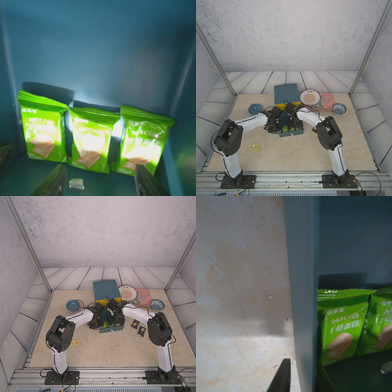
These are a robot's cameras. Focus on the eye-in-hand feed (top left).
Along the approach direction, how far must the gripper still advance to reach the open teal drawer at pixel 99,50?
0.047 m
